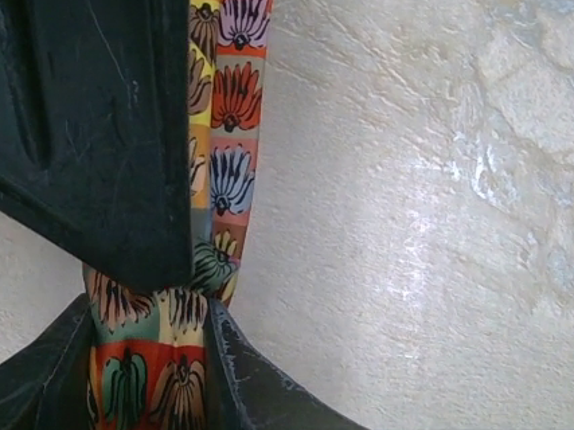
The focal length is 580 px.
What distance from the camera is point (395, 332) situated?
164 mm

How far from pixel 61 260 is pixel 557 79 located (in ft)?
0.493

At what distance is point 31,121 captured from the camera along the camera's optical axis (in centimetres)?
8.1

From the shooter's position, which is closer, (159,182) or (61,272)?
(159,182)

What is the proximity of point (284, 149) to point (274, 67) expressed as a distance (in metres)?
0.024

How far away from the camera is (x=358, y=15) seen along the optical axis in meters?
0.175

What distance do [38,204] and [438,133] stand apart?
120 millimetres

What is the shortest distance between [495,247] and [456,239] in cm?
1.1

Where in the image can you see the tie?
(149,379)

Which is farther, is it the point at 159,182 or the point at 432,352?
the point at 432,352

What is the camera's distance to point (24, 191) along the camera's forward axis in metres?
0.087

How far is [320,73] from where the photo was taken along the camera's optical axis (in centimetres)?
17.1

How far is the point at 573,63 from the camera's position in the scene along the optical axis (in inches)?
7.23

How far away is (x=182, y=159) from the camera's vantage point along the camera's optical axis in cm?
9.1

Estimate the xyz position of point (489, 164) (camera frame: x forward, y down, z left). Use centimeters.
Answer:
(17.5, -1.4, -5.6)

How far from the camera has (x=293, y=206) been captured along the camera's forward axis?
164mm

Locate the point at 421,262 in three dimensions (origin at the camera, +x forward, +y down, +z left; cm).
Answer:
(16.8, 1.3, -3.6)

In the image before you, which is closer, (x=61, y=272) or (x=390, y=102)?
(x=61, y=272)
